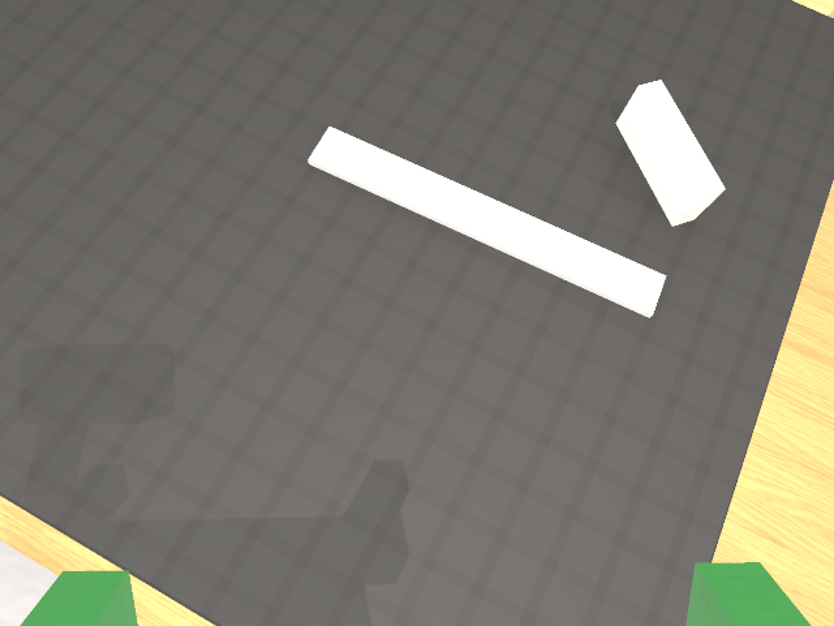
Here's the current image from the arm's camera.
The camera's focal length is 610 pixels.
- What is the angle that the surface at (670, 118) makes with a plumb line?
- 90 degrees
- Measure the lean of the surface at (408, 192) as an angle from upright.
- 90 degrees
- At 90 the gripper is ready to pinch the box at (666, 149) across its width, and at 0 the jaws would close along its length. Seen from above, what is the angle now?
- 71 degrees
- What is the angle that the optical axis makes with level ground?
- 70 degrees
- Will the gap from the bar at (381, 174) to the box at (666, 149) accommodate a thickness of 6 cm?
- no
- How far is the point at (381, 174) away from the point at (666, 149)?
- 18 cm
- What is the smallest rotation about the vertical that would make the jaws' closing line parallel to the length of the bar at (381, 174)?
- 26 degrees
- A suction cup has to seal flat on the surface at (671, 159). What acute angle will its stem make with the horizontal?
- 1 degree
